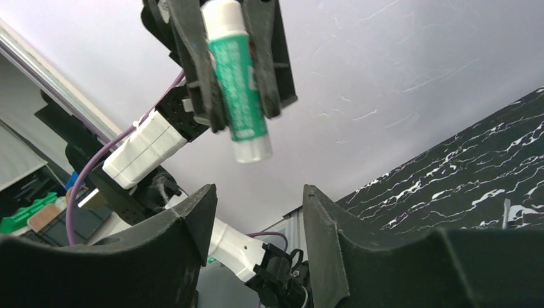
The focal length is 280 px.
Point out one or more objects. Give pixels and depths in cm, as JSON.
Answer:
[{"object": "green glue stick", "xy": [238, 77], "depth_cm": 12.5}]

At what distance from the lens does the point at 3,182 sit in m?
2.46

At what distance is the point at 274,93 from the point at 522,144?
59.7 cm

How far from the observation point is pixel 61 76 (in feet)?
2.27

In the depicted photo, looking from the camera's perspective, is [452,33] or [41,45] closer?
[452,33]

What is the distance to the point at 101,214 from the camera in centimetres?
240.1

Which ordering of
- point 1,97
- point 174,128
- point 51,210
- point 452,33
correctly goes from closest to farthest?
point 174,128, point 452,33, point 51,210, point 1,97

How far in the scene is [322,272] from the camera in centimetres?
8.6

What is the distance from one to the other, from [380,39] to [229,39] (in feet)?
1.91

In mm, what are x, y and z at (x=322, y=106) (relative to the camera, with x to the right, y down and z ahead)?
(122, -122, 681)

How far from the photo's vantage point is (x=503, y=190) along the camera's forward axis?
18.14 inches

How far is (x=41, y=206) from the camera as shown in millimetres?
2117

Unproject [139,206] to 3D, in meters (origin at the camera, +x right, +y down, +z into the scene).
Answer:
(-0.207, 0.077, 0.432)

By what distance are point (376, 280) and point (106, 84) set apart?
0.81 metres

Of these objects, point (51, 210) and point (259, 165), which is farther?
point (51, 210)

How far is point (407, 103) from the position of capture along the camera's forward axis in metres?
0.66

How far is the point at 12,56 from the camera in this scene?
2.105 feet

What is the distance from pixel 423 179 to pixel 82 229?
252.3 cm
